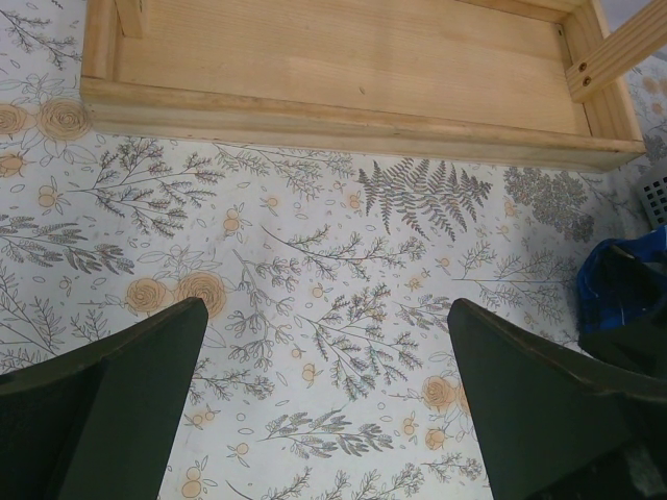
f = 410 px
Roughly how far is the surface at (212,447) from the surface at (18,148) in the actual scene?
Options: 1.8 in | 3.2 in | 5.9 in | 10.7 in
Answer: 10.7 in
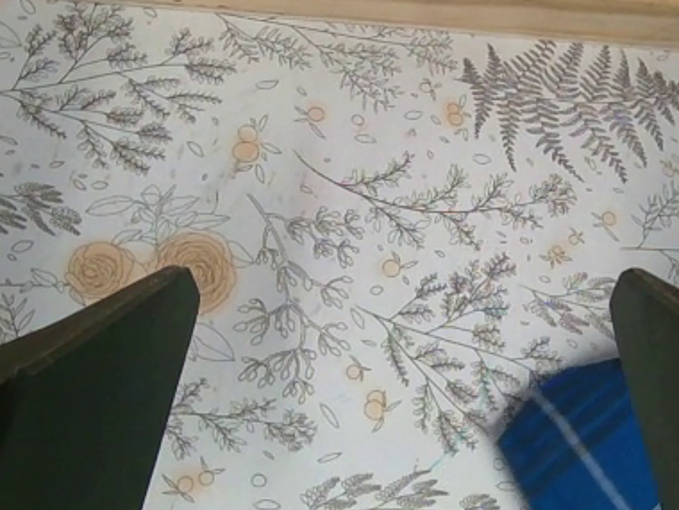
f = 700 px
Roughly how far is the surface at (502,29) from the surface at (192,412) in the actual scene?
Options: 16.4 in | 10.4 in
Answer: 10.4 in
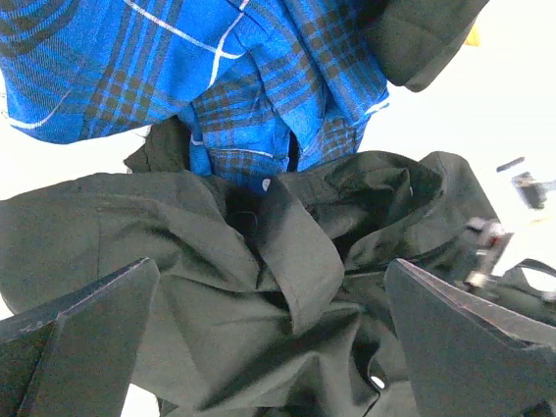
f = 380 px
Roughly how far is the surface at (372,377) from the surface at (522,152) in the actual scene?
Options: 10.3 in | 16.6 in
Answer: 16.6 in
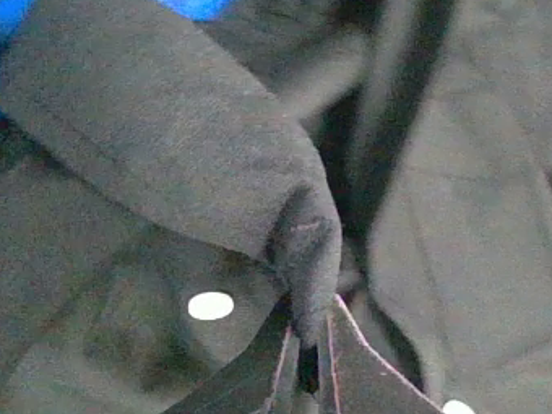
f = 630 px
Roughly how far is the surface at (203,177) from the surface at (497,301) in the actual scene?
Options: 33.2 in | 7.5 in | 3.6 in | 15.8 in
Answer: 7.5 in
